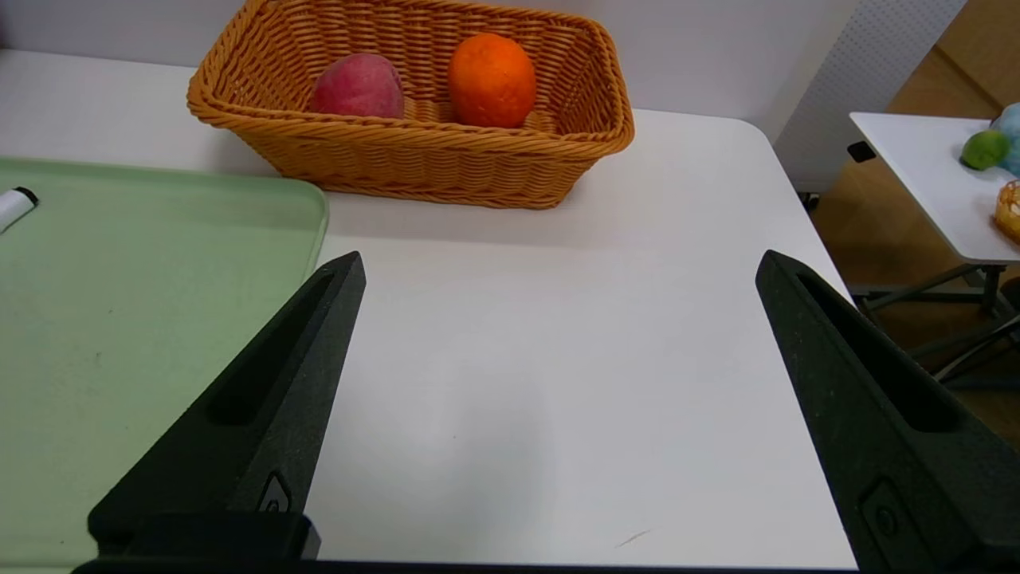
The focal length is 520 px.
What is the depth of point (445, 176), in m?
0.38
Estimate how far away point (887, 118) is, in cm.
109.0
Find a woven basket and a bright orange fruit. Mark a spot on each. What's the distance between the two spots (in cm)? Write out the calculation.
Woven basket: at (426, 158), depth ≈ 35.6 cm
Bright orange fruit: at (490, 62), depth ≈ 39.8 cm
Gap across the image ≈ 9.5 cm
Depth gap = 39.8 - 35.6 = 4.2 cm
Total distance = √(gap across the image² + depth gap²) = √(9.5² + 4.2²) = 10.4 cm
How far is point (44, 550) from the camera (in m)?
0.23
